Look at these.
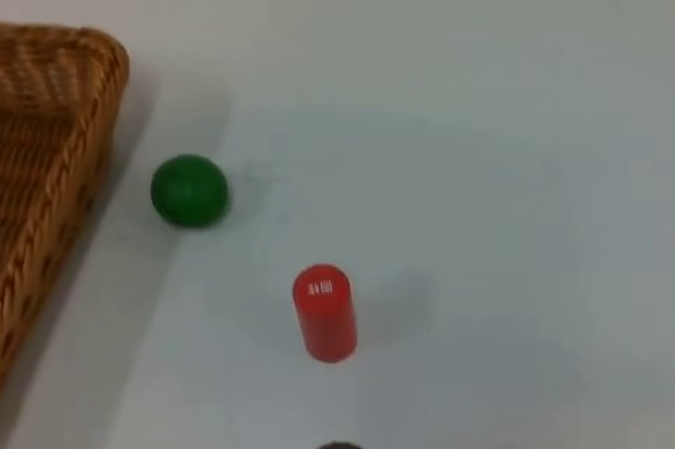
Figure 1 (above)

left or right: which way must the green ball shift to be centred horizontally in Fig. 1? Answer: right
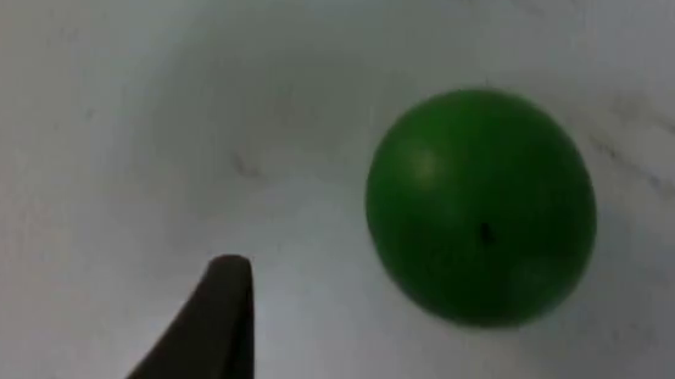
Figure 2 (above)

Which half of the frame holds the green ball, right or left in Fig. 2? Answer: right
